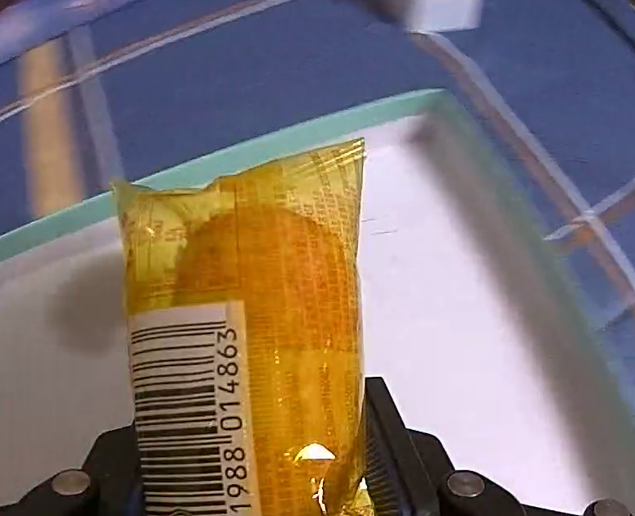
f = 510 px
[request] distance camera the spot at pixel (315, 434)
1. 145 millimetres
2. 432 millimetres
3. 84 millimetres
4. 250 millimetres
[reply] 3.
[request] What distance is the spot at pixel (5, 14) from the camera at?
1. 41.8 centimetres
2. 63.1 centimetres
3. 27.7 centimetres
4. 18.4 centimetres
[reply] 3.
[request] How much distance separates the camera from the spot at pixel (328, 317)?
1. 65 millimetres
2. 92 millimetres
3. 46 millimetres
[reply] 2.
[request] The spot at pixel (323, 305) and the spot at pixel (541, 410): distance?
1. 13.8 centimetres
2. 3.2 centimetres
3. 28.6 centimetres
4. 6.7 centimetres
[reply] 1.
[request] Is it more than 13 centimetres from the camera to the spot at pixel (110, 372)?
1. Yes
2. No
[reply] 1.
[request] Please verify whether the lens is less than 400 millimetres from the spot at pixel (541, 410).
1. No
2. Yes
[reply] 2.
